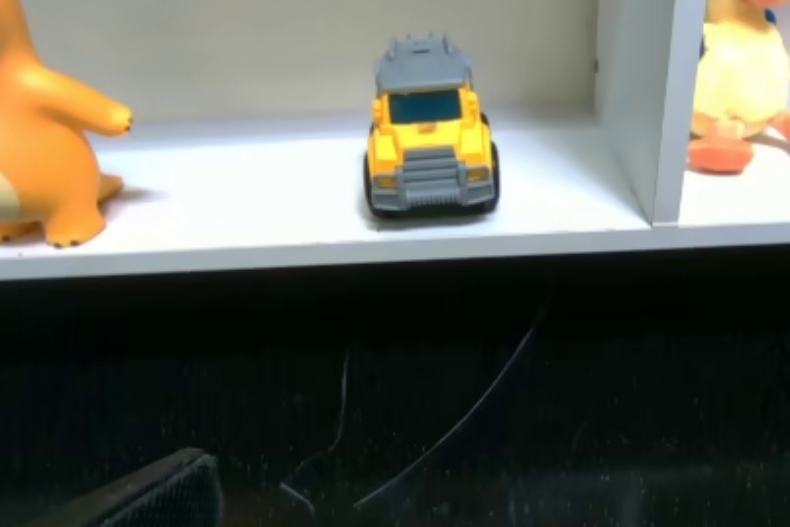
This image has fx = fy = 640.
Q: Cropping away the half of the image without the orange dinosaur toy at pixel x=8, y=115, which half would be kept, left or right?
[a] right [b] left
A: [b]
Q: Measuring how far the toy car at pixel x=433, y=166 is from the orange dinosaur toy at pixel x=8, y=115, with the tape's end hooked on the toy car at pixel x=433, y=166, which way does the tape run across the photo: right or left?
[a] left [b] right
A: [a]
